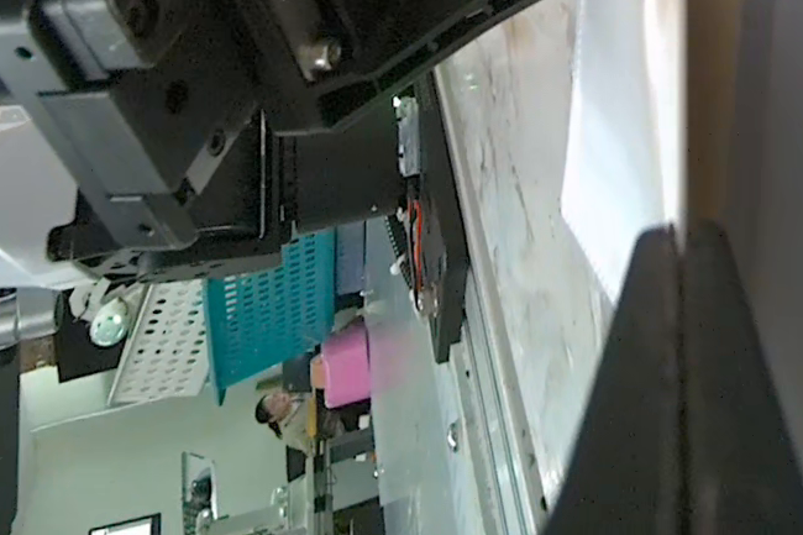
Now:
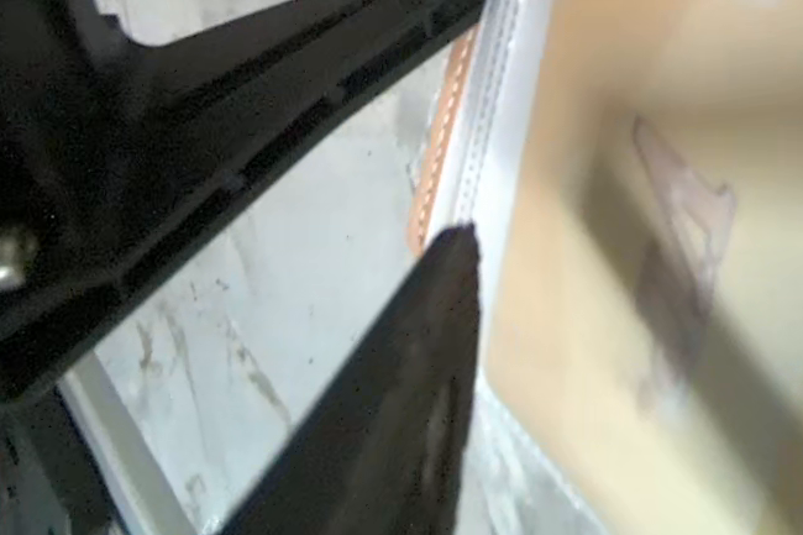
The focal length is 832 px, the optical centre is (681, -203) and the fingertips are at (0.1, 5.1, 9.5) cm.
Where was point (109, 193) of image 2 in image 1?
[376, 35]
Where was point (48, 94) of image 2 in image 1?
out of view
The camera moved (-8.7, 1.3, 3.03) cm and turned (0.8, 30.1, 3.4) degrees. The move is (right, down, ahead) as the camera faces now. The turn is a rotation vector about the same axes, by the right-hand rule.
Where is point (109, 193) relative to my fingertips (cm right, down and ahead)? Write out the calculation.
Match in image 1: (376, 35)
Lens distortion: small
Without the rotation = (376, 35) rotated by (-0.8, -30.1, -3.4) degrees = (-295, 204)
Disparity in x = -295 − 109 = -404 px
Pixels from centre = -295 − 681 = -976 px
Depth = (focal length × move right − pixels from centre × move ahead) ÷ disparity = (832 × (-8.7) − (-976) × 3.03) ÷ (-404) = (-7238.4 − (-2957.28)) ÷ (-404) = -4281.12 ÷ (-404) = 10.6 cm
Right of the camera ≈ -7.3 cm
Down from the camera ≈ 4.7 cm
From the fingertips = (right, down, depth) − fingertips = (-7.3, 4.7, 10.6) − (0.1, 5.1, 9.5) = (-7.4, -0.4, 1.1) cm
Would closing now pinch that exact spot? no
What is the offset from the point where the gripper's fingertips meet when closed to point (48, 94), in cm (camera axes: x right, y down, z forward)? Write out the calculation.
Match in image 1: out of view, so can't triangulate
Depth by eye ≈ 9.2 cm
Right of the camera ≈ -7.1 cm
Down from the camera ≈ 3.1 cm
From the fingertips = (right, down, depth) − fingertips = (-7.1, 3.1, 9.2) − (0.1, 5.1, 9.5) = (-7.2, -2.0, -0.3) cm
Would closing now pinch that exact spot? no
